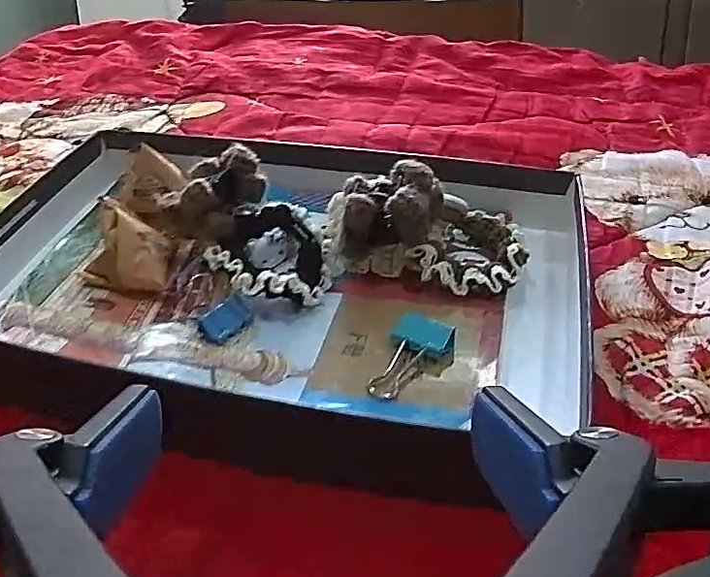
Could you estimate how far the spot at (361,517) is from the camera? Tell me briefly.
27.1 cm.
Camera distance of the spot at (203,364)? Tell me briefly.
Looks like 33.5 cm.
The spot at (203,364) from the spot at (361,517), distance? Tell me briefly.
Roughly 11.1 cm.
What is the depth value of the spot at (349,284)? Tell me briefly.
About 38.3 cm.
